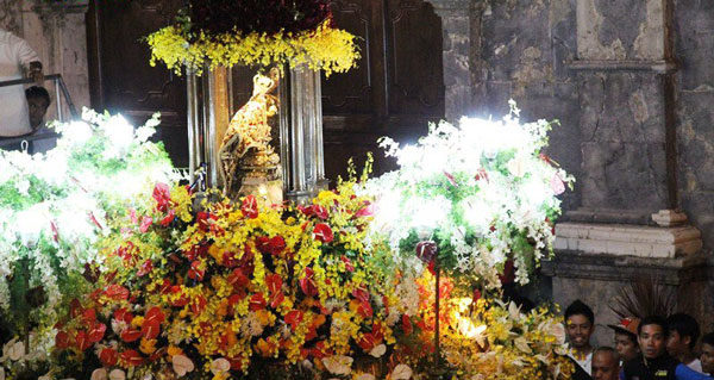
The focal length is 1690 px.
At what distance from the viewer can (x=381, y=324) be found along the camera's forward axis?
347 inches

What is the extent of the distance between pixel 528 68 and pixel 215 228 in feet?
12.1

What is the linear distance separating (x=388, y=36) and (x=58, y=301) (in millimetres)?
5235

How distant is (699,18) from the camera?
10836 millimetres

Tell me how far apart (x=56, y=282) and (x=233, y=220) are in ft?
3.21

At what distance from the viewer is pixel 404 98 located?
1338 cm

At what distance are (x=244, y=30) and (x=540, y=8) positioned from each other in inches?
104

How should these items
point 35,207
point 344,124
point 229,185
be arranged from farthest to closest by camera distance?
point 344,124 > point 229,185 > point 35,207

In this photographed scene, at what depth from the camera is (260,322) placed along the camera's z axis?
8.70 m

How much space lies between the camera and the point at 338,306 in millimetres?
8828

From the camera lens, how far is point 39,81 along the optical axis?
1220 centimetres

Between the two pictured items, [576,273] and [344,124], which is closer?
[576,273]

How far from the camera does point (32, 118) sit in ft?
41.7

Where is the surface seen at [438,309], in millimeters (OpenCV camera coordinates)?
(424, 619, 8789)

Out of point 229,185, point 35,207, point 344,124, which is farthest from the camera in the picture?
point 344,124

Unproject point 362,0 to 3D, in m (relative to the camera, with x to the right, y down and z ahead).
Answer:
(0.04, -1.51, 13.52)

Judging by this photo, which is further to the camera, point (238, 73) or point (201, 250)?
point (238, 73)

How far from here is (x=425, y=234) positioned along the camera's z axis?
8.70m

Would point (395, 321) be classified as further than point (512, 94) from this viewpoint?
No

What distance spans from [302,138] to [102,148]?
1.36m

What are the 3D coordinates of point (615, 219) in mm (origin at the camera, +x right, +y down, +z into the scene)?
(1711, 197, 11172)

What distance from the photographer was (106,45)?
14898 millimetres

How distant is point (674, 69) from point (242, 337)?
3723mm
